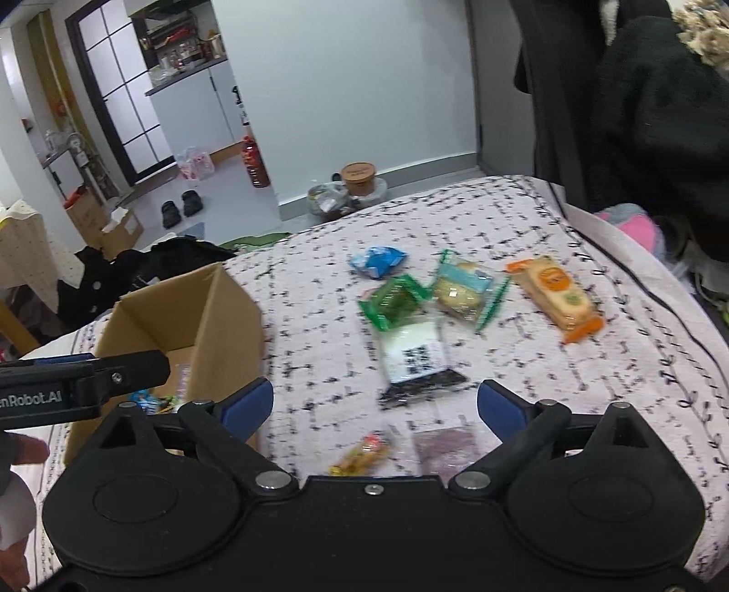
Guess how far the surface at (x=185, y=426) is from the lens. The surface at (x=185, y=426) lies at roughly 7.3 cm from the camera.
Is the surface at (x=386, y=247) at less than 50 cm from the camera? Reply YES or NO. YES.
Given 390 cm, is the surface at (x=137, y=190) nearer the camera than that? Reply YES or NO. YES.
